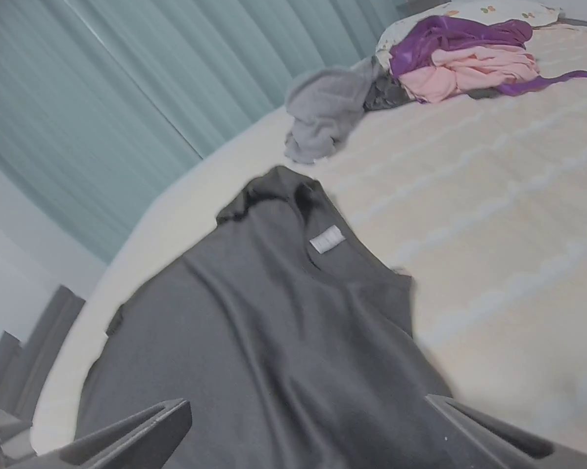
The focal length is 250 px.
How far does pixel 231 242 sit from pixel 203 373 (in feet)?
0.69

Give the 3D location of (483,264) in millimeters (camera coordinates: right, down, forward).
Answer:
(137, 17, 156)

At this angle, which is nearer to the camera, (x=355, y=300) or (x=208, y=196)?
(x=355, y=300)

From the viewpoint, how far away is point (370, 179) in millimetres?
314

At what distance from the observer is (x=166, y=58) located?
131.1 centimetres

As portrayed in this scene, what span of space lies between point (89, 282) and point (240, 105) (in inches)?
84.00

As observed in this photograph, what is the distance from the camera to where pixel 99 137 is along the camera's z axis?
1.55m

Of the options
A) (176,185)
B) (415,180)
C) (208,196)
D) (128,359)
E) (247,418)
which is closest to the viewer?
(247,418)

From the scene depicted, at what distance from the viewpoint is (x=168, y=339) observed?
310 mm

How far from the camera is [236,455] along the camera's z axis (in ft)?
0.48

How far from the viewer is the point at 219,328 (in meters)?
0.27

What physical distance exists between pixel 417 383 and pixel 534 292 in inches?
3.84

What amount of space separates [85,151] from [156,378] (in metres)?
2.10

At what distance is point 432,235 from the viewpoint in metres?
0.20

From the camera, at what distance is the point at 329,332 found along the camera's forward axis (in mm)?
183

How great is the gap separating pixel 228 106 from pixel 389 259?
1.62 metres

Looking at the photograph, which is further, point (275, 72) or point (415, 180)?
point (275, 72)

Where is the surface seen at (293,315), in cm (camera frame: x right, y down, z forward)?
(0.0, 7.2, 21.9)

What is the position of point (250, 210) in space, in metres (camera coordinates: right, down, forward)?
(-0.072, -0.040, 0.432)

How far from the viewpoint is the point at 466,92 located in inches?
13.61

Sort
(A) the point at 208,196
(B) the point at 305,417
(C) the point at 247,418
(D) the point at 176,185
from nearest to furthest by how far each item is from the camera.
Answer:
(B) the point at 305,417 → (C) the point at 247,418 → (A) the point at 208,196 → (D) the point at 176,185

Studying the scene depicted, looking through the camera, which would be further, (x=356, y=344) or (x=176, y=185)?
(x=176, y=185)

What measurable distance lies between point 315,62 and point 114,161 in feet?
5.06
